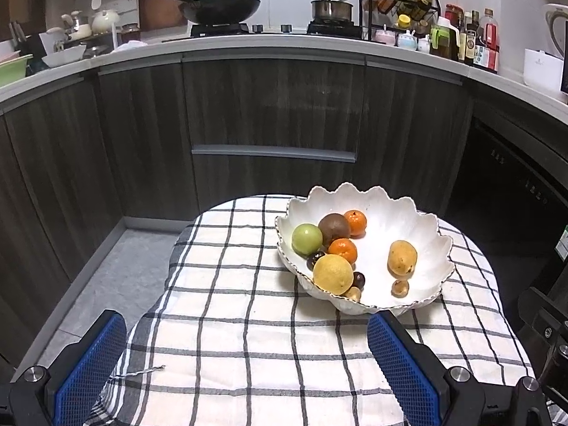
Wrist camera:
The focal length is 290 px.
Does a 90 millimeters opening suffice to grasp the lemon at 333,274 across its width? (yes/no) yes
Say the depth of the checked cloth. The checked cloth sits about 269 millimeters away.
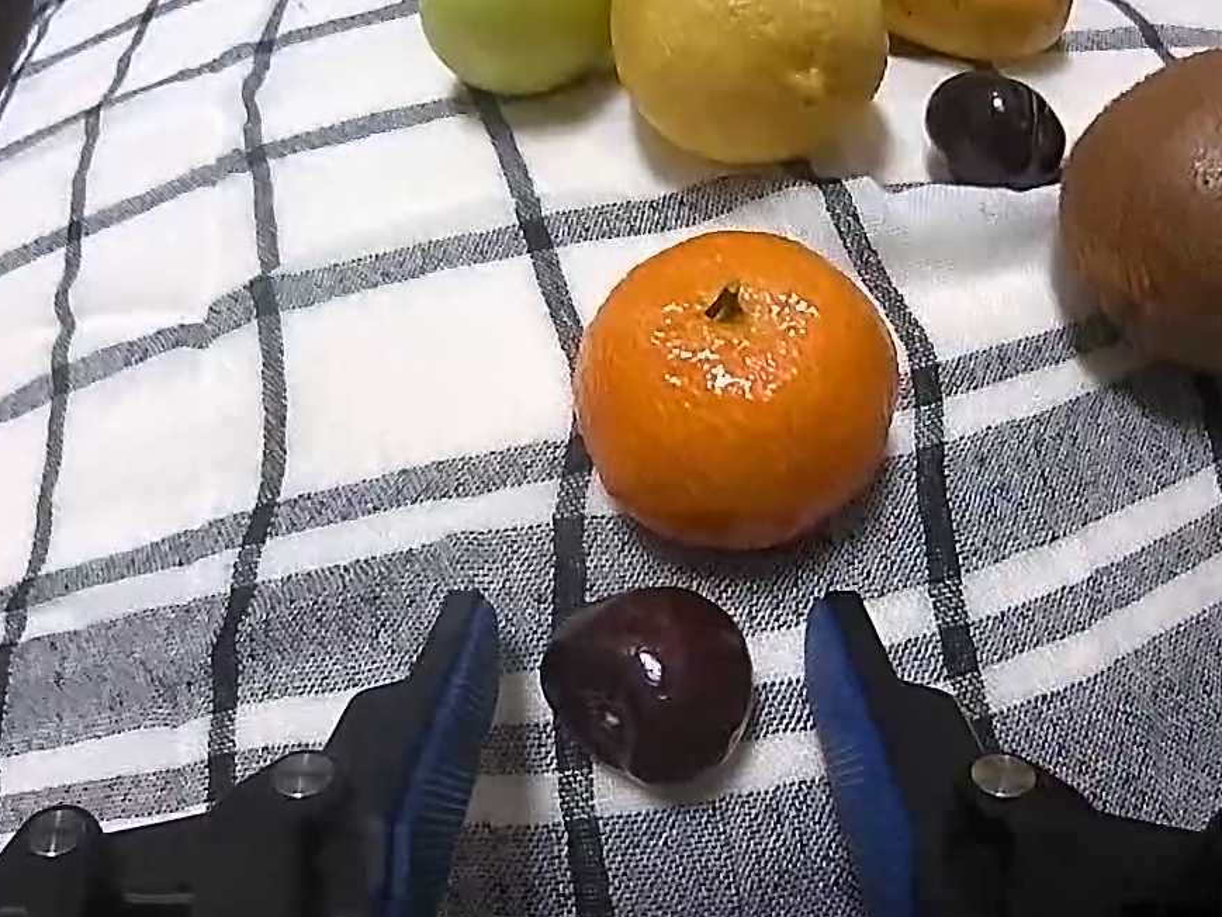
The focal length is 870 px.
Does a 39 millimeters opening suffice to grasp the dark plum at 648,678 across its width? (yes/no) yes
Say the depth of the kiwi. The kiwi sits about 113 millimeters away.
